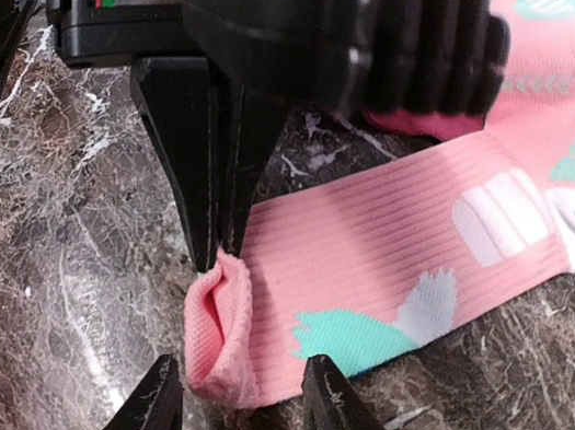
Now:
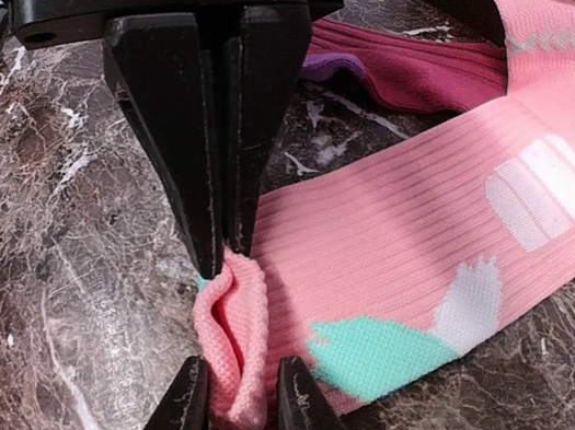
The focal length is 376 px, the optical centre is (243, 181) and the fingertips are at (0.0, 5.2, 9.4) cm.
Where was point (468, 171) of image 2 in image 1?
[438, 194]
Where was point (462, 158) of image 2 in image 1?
[435, 183]
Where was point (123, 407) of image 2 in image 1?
[125, 353]
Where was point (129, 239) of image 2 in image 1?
[142, 214]
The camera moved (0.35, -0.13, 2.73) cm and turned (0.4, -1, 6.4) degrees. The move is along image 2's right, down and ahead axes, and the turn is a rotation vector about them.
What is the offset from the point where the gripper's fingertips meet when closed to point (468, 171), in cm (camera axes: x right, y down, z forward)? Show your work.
Same point in image 1: (438, 194)
Lens distortion: too large to triangulate
Depth ≈ 13.2 cm
Right of the camera ≈ 9.0 cm
Down from the camera ≈ -0.4 cm
Offset = (right, down, depth) - fingertips = (9.0, -0.4, 13.2) - (0.0, 5.2, 9.4) = (9.0, -5.6, 3.8) cm
If I closed now, would that point be between the fingertips? no
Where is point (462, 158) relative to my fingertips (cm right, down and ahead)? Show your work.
Same point in image 1: (435, 183)
Lens distortion: too large to triangulate
Depth ≈ 13.5 cm
Right of the camera ≈ 8.9 cm
Down from the camera ≈ -0.9 cm
Offset = (right, down, depth) - fingertips = (8.9, -0.9, 13.5) - (0.0, 5.2, 9.4) = (8.9, -6.1, 4.1) cm
If I closed now, would that point be between the fingertips? no
